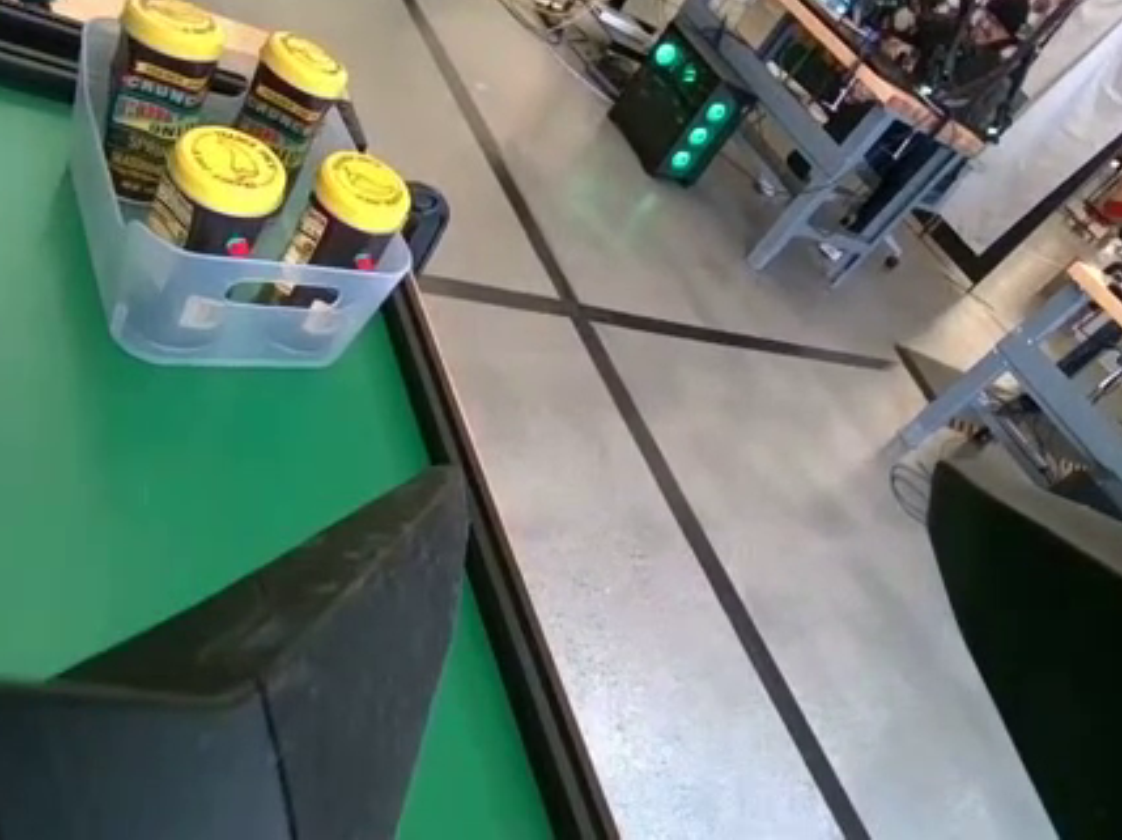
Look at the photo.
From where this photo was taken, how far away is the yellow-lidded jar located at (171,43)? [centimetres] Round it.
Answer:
About 44 cm.
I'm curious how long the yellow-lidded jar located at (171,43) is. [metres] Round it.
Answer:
It's about 0.11 m long.
